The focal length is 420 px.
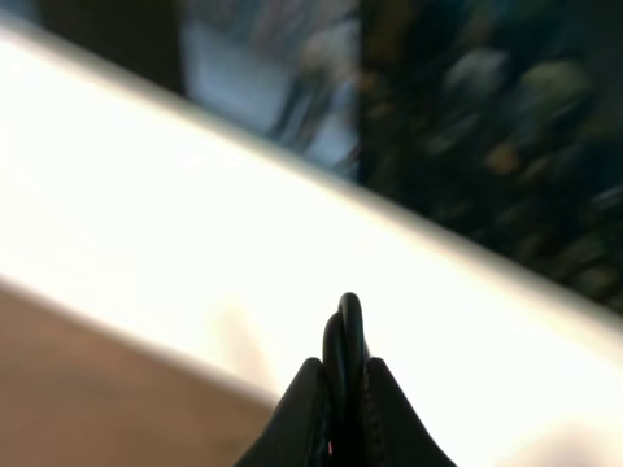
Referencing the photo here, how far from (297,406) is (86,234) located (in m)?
0.625

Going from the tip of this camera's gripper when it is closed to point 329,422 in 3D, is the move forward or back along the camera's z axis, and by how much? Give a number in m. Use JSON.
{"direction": "back", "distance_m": 0.018}

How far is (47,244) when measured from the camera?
63.9 centimetres

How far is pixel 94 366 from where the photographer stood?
2.092 feet

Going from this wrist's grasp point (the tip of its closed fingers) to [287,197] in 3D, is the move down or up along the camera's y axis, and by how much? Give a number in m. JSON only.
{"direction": "up", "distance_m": 0.076}

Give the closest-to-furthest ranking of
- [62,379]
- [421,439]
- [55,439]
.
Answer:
1. [421,439]
2. [55,439]
3. [62,379]

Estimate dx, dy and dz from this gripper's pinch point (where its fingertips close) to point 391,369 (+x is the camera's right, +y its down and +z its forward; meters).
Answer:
(0.109, 0.163, 0.508)

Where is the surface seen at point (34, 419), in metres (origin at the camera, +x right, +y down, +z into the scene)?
(-0.347, 0.235, 0.557)

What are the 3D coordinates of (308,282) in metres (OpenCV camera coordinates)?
(-0.003, 0.064, 0.561)

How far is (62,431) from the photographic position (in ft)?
1.826

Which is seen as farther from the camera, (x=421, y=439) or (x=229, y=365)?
(x=229, y=365)

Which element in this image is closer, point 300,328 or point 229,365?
point 300,328

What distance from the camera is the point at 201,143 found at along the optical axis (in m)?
0.503

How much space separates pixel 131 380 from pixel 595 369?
0.647 metres

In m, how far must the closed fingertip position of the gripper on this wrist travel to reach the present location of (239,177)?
0.438

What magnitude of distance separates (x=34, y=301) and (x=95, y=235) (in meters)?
0.182

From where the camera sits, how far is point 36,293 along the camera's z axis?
697 mm

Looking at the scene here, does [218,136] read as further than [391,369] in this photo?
No

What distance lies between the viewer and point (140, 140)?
1.704 feet

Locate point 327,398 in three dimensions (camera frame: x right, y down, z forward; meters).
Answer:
(0.003, 0.032, 0.080)

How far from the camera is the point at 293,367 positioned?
647mm

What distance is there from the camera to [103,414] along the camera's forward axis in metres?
0.588

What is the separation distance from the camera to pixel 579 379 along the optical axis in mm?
535

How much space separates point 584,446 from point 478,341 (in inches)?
10.22

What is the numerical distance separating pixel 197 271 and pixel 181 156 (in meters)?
0.166

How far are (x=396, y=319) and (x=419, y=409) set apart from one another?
17.7cm

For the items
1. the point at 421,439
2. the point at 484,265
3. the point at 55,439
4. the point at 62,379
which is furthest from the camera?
the point at 62,379
